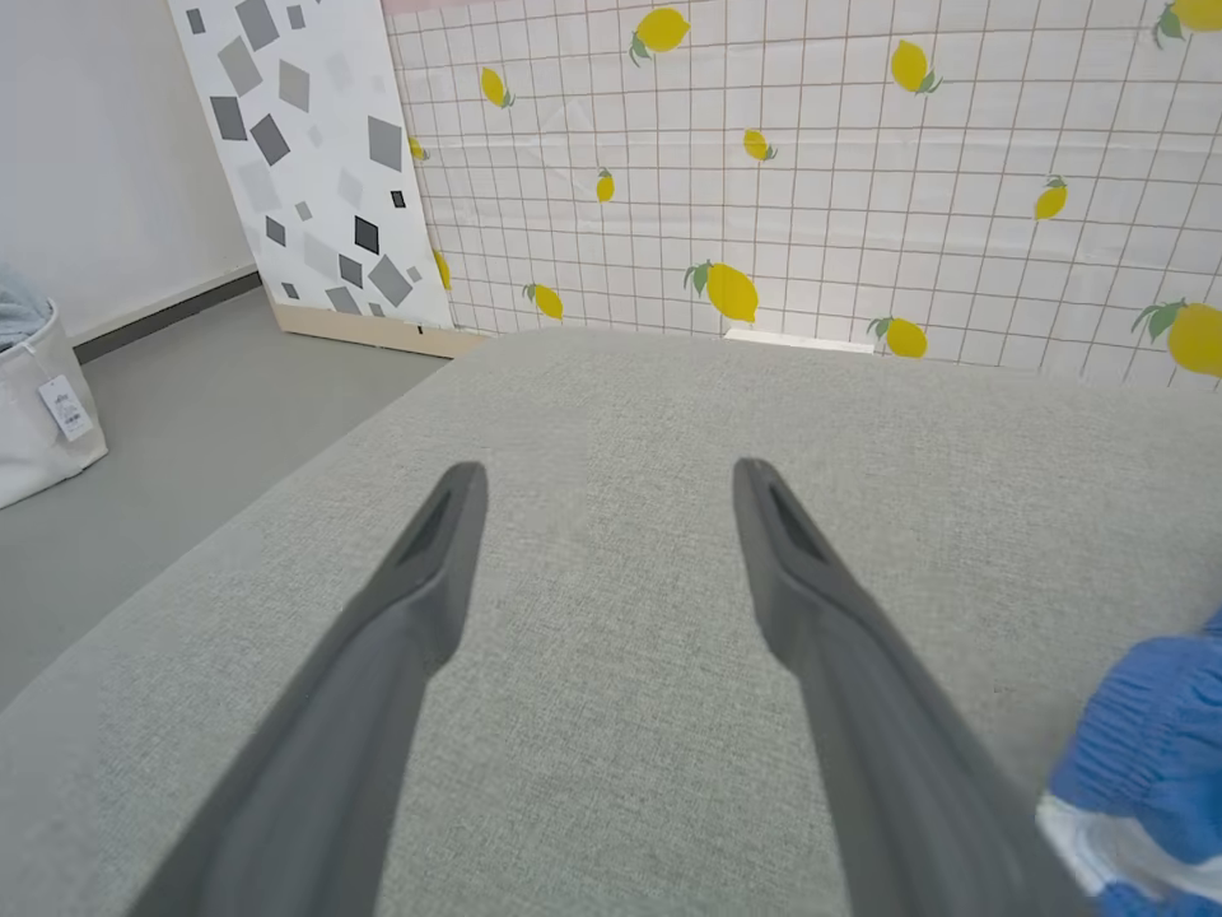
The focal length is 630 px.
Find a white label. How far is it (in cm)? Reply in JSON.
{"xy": [57, 392], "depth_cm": 109.2}
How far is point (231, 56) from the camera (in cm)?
117.9
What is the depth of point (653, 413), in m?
0.390
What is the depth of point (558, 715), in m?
0.228
